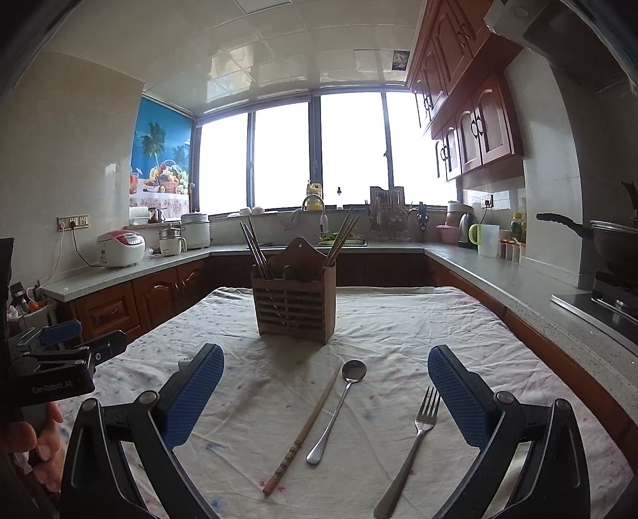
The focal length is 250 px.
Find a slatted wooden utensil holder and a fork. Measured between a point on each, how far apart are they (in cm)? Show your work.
Slatted wooden utensil holder: pixel (298, 307), depth: about 43.2 cm
Fork: pixel (426, 416), depth: about 23.1 cm
Difference in the image plane: about 19.5 cm
Depth difference = 43.2 - 23.1 = 20.1 cm
Distance = sqrt(difference in the image plane^2 + depth difference^2) = sqrt(19.5^2 + 20.1^2) = 28.0 cm
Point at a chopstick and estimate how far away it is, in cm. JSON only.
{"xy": [275, 478], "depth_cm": 16.1}
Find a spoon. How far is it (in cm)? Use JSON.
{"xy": [353, 372], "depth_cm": 32.4}
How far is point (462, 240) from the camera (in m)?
1.399
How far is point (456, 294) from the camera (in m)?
0.626
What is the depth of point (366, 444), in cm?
20.4
